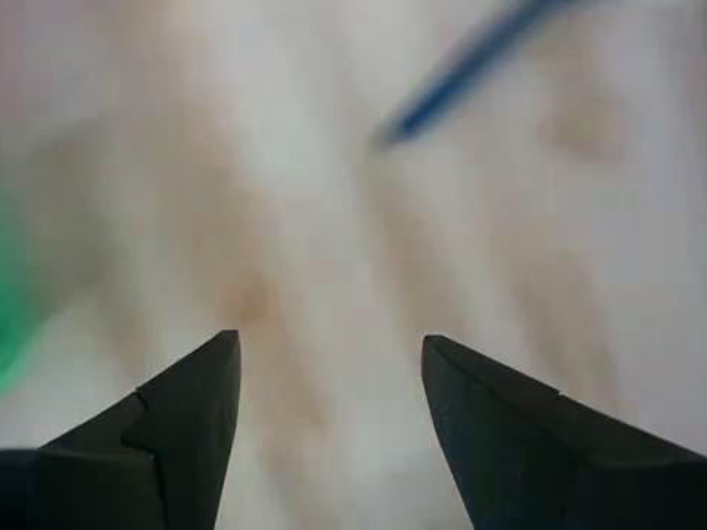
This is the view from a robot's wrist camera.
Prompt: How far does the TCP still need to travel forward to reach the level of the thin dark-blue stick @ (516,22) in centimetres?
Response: around 13.6 cm

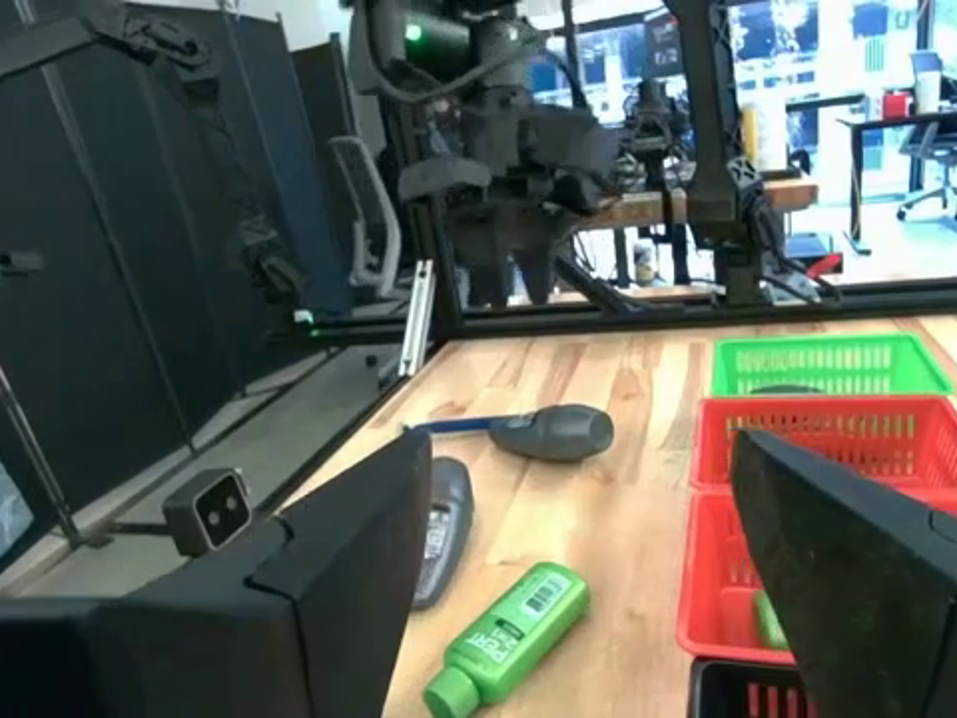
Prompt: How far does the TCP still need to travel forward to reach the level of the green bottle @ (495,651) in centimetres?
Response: around 14.2 cm

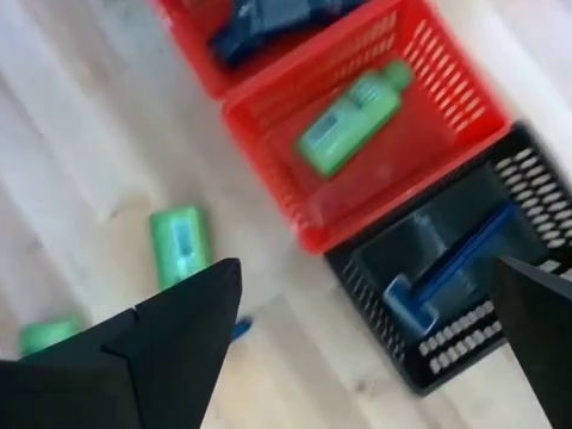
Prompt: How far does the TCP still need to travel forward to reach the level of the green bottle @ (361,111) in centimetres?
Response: around 18.5 cm

